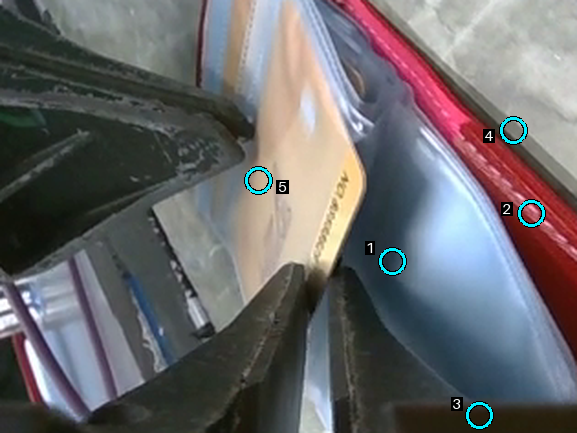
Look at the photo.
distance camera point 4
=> roughly 11.2 cm
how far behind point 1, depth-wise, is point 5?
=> roughly 4.2 cm
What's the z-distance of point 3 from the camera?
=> roughly 3.4 cm
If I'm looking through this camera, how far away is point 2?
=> roughly 10.5 cm
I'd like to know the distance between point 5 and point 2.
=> roughly 8.7 cm
